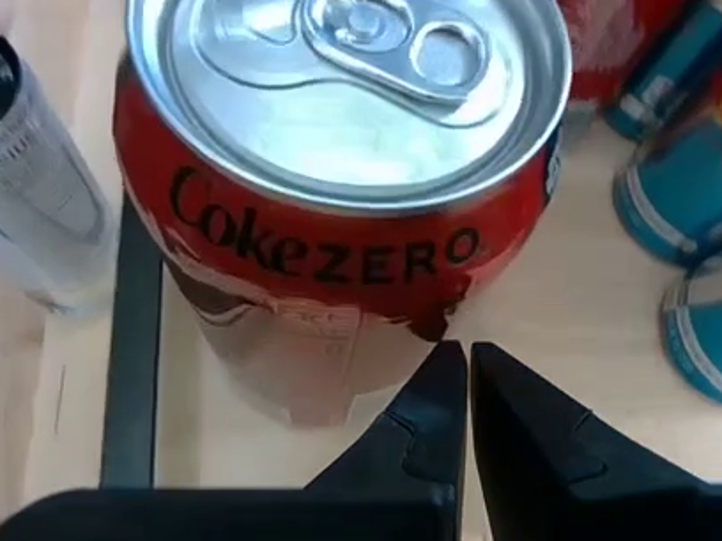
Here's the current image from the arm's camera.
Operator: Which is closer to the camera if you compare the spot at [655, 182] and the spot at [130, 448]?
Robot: spot at [130, 448]
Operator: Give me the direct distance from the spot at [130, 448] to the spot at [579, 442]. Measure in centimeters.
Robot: 10.6
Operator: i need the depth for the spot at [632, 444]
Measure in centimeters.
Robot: 6.4
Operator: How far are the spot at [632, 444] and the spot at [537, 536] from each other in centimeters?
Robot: 1.5
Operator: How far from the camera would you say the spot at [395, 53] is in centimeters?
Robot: 7.4
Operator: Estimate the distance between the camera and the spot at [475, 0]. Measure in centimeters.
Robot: 7.9
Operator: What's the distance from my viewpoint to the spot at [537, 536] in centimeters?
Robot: 6.4
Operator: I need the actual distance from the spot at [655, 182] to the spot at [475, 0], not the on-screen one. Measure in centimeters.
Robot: 13.7
